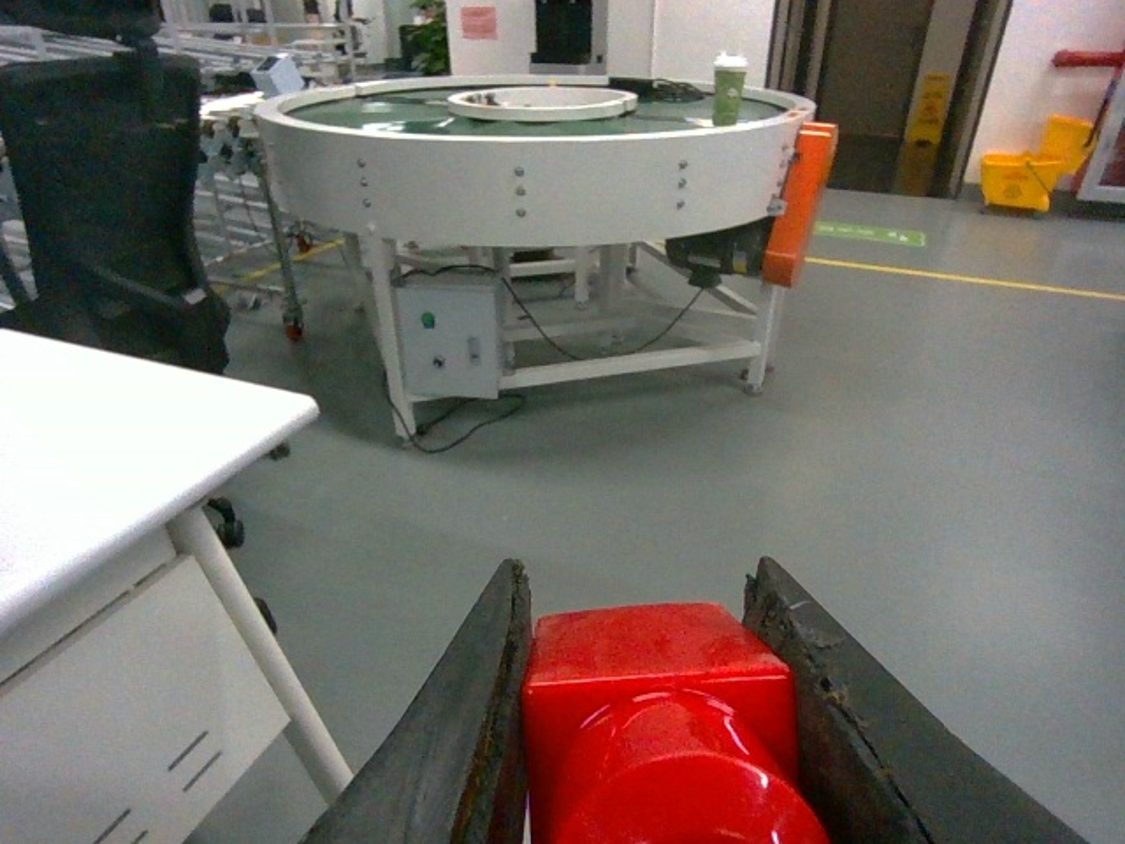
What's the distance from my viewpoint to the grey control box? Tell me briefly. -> About 181.7cm from the camera.
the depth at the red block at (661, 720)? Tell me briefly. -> About 7.3cm from the camera.
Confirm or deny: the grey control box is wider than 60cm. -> No.
